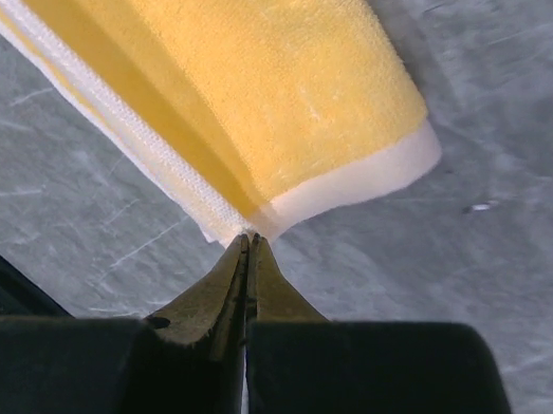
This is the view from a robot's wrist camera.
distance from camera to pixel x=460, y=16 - 12.7 centimetres
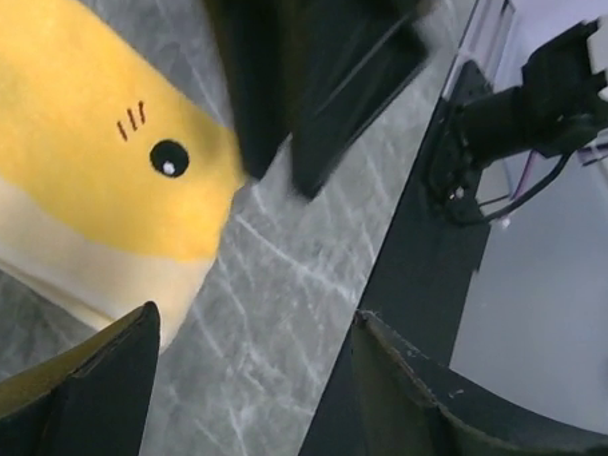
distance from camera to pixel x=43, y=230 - 23.1 centimetres
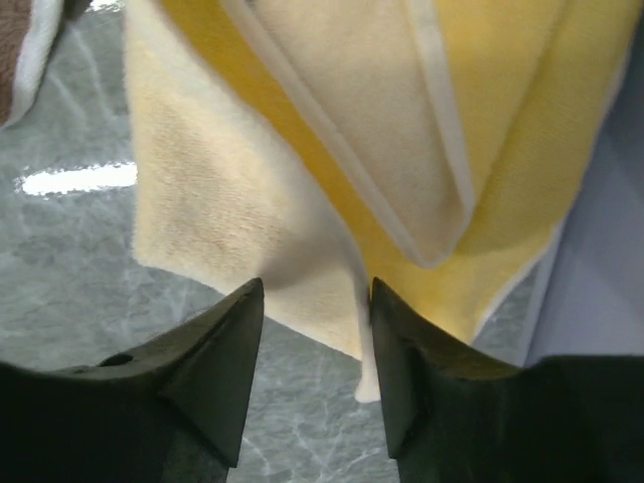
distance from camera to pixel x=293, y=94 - 12.6 centimetres
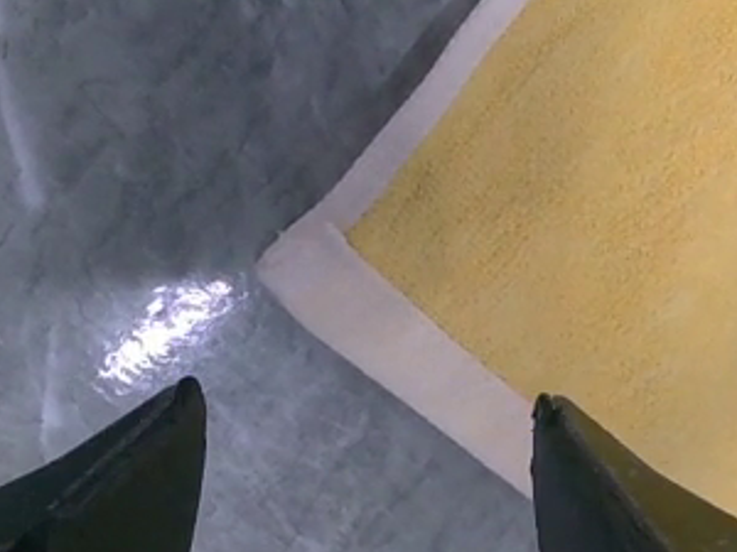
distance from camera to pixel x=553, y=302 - 19.4 centimetres
